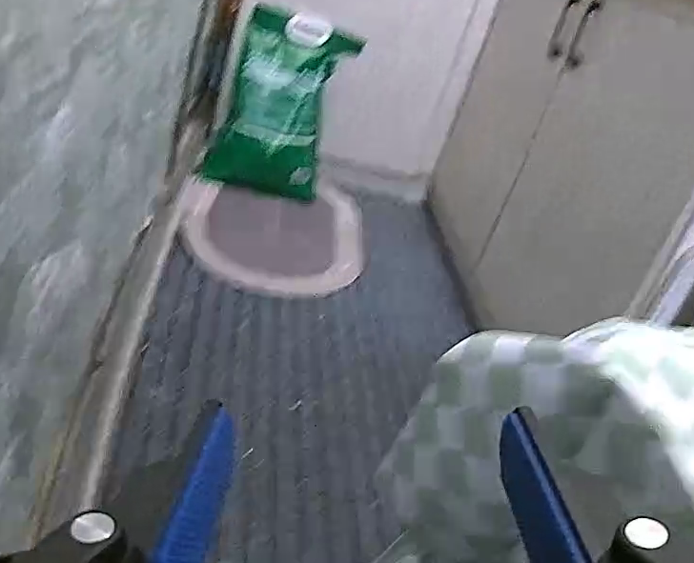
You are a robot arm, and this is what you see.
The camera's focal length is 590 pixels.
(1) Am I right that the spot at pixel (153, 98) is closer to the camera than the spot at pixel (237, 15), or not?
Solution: Yes.
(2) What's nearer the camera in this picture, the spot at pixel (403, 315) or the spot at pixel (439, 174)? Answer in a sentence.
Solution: Measured from the camera, the closer of the spot at pixel (403, 315) and the spot at pixel (439, 174) is the spot at pixel (403, 315).
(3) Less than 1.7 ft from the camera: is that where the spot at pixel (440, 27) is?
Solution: No.
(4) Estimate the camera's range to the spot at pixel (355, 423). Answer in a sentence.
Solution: The spot at pixel (355, 423) appears at a camera distance of 2.7 ft.
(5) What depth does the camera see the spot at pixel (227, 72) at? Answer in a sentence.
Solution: From the lens, the spot at pixel (227, 72) is about 4.2 ft away.
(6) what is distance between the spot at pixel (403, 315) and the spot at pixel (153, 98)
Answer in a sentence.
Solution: Taking depth into account, the spot at pixel (403, 315) and the spot at pixel (153, 98) are 2.1 ft apart.
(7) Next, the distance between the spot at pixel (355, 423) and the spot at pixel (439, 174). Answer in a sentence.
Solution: Between the spot at pixel (355, 423) and the spot at pixel (439, 174), the distance is 2.7 ft.
